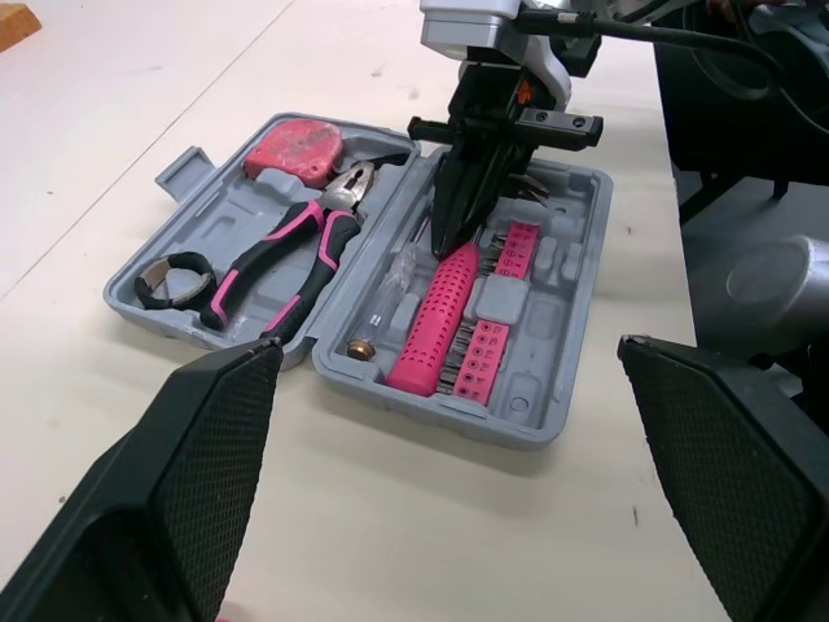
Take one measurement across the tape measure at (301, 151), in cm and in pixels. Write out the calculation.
Real size ~ 6.0 cm
Edges: (257, 144), (340, 158)
Size in the image = sqrt((340 - 257)**2 + (158 - 144)**2) = 84 px
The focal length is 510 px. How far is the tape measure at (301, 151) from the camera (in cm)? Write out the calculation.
Depth = focal length * real size / size in the image = 510 * 6.0 / 84 = 36.4 cm
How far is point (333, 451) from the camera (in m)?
0.23
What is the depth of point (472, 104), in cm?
27.2
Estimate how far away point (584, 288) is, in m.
0.27
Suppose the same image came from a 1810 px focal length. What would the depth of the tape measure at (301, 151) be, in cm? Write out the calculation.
Depth = focal length * real size / size in the image = 1810 * 6.0 / 84 = 129.3 cm
